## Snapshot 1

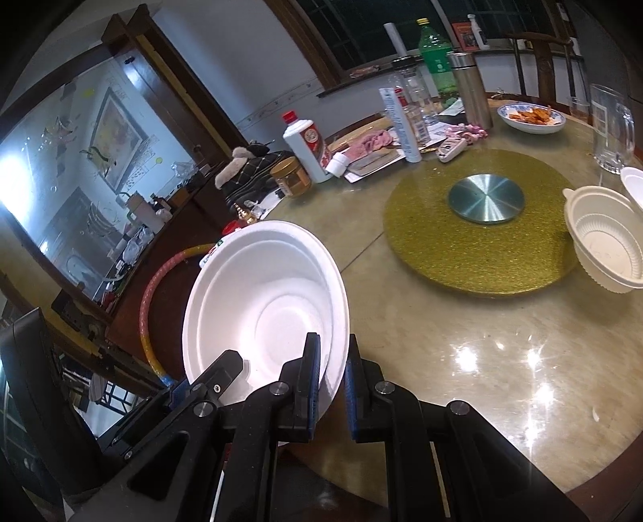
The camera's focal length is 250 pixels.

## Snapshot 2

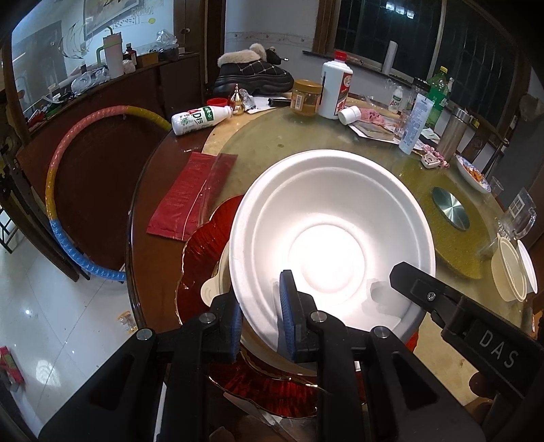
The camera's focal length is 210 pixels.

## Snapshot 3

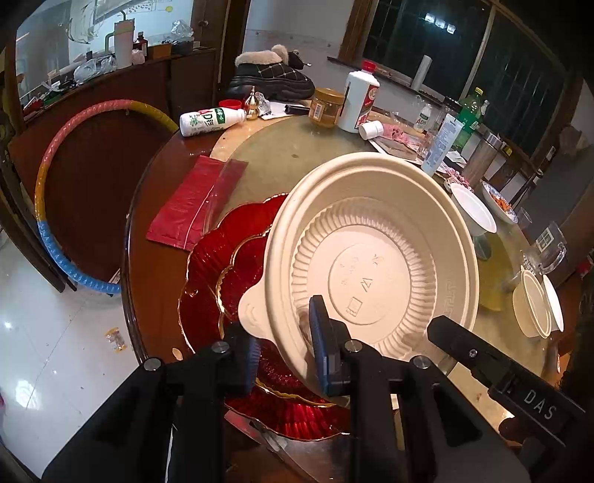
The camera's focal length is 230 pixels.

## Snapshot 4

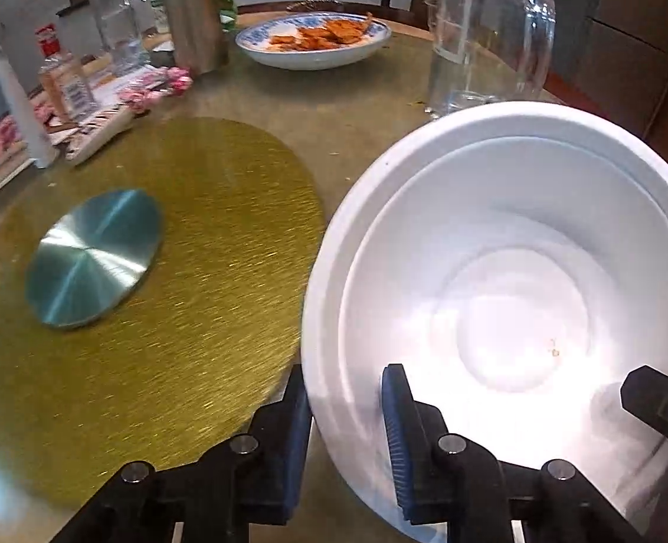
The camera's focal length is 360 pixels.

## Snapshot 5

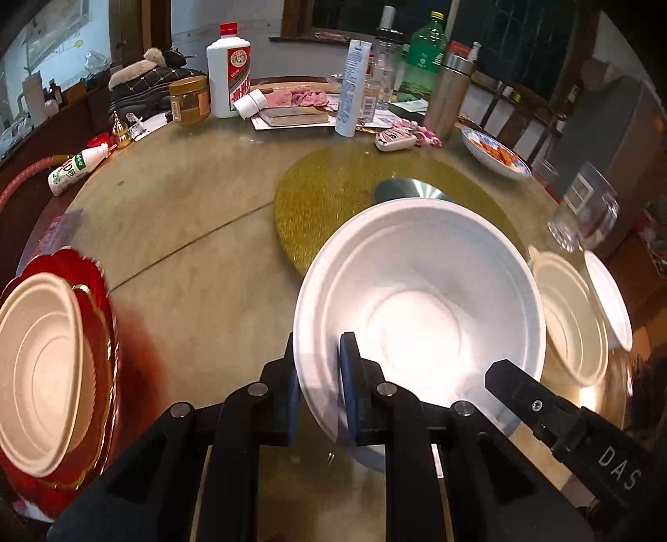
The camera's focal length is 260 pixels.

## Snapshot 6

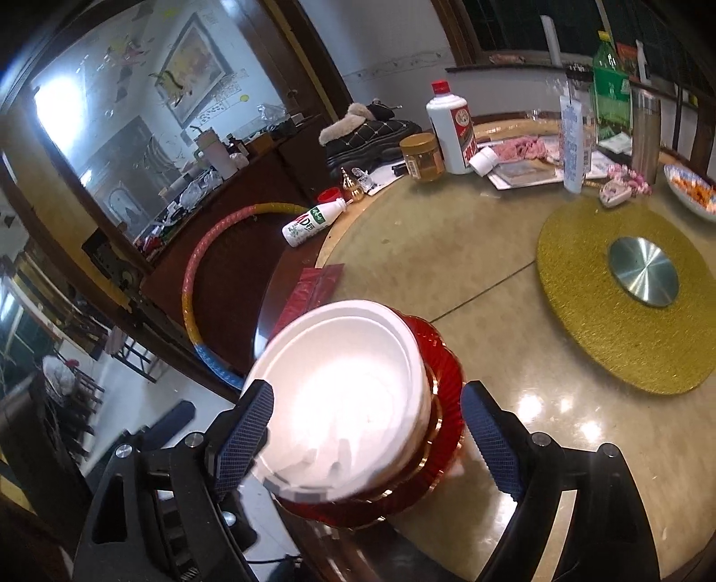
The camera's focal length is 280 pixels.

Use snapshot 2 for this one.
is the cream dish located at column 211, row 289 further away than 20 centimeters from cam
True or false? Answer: False
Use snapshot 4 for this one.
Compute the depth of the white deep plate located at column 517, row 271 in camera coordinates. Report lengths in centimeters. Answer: 14.1
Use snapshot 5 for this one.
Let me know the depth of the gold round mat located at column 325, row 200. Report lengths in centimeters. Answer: 26.6
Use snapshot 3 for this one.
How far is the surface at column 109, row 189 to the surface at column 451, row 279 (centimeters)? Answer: 117.9
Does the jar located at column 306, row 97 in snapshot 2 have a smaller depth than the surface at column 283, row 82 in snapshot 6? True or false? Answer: True
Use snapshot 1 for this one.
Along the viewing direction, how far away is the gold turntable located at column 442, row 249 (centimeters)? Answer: 28.6
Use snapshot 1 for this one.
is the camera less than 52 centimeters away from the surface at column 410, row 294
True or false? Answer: True
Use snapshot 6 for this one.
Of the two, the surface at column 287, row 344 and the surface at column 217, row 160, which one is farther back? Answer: surface at column 217, row 160
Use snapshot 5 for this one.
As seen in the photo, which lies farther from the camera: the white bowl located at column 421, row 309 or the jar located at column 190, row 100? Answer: jar
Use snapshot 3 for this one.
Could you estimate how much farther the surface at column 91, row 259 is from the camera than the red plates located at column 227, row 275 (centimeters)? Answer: 62.3
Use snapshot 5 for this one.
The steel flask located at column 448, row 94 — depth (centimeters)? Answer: 35.2
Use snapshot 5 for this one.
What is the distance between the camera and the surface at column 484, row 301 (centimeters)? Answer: 13.1
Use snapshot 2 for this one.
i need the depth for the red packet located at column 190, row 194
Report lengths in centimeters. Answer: 28.1
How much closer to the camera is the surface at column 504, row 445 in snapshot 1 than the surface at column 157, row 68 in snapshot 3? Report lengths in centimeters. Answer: 70.5
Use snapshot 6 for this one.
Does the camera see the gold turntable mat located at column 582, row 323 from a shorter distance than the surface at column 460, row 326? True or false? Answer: True
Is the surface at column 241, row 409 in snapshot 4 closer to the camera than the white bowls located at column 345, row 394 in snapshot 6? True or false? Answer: True
